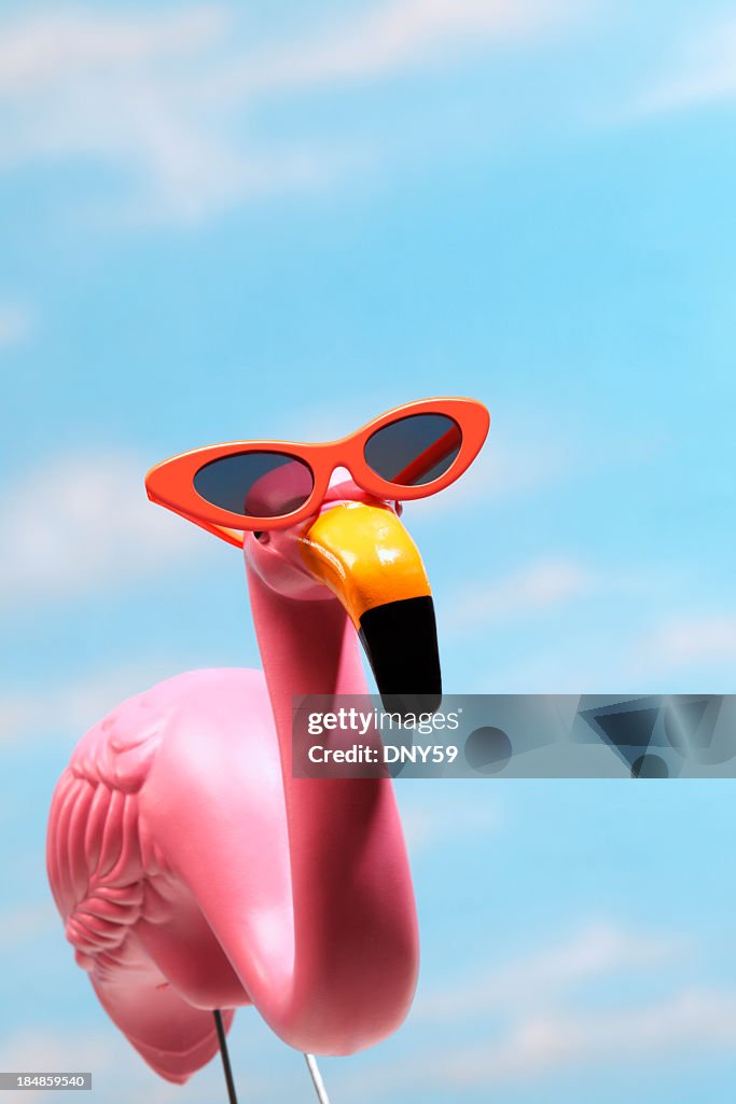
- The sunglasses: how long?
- About 13.9 cm
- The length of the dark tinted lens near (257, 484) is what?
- About 4.8 cm
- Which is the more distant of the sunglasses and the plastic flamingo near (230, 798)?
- The plastic flamingo
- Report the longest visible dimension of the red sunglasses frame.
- About 13.8 cm
